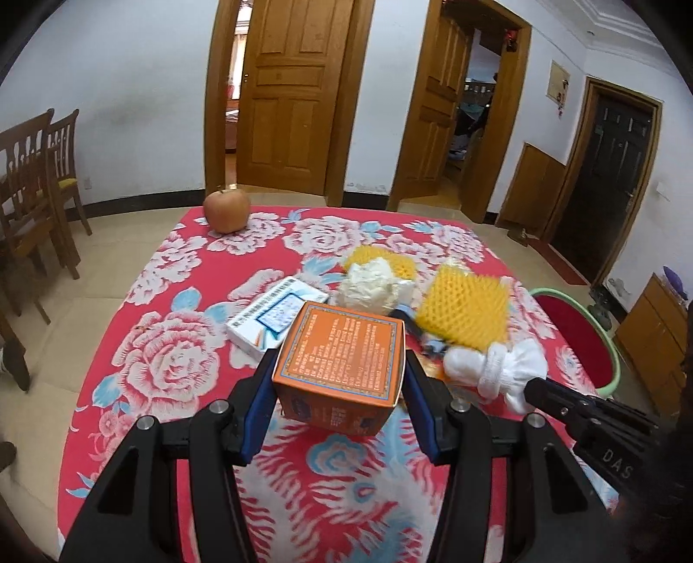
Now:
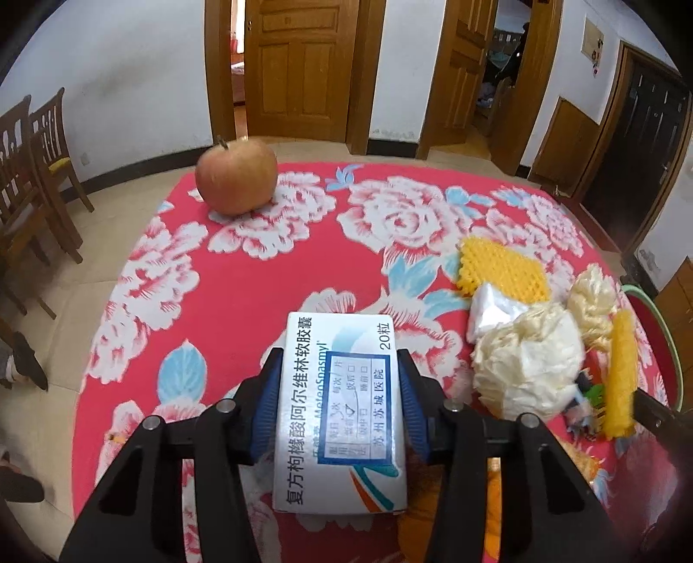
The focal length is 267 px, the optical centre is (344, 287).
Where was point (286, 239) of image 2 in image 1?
[252, 246]
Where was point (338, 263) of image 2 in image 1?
[277, 258]
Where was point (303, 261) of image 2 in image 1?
[258, 257]
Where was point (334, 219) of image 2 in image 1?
[281, 238]
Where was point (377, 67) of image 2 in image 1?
[353, 125]
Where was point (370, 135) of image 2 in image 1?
[345, 188]
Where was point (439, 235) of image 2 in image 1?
[345, 247]
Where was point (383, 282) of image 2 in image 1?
[300, 267]
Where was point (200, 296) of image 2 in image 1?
[201, 269]
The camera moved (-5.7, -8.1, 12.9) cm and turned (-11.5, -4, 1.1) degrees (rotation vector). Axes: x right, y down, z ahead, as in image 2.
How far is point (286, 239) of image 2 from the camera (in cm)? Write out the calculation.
Same point in image 1: (252, 246)
Lens distortion: small
Without the rotation = (252, 246) rotated by (11.5, 4, -1.1) degrees = (267, 192)
Shift in y = 192 - 239 = -47 px
Pixels from centre = 192 - 287 = -95 px
Depth = (focal length * move down - pixels from centre * move ahead) / shift = (267 * (-8.1) - (-95) * 12.9) / (-47) = (-2162.7 - (-1225.5)) / (-47) = -937.2 / (-47) = 19.9 cm
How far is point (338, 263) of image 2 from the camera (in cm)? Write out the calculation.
Same point in image 1: (277, 258)
Lens distortion: small
Without the rotation = (277, 258) rotated by (11.5, 4, -1.1) degrees = (293, 204)
Shift in y = 204 - 263 = -59 px
Pixels from centre = 204 - 287 = -83 px
Depth = (focal length * move down - pixels from centre * move ahead) / shift = (267 * (-8.1) - (-83) * 12.9) / (-59) = (-2162.7 - (-1070.7)) / (-59) = -1092 / (-59) = 18.5 cm
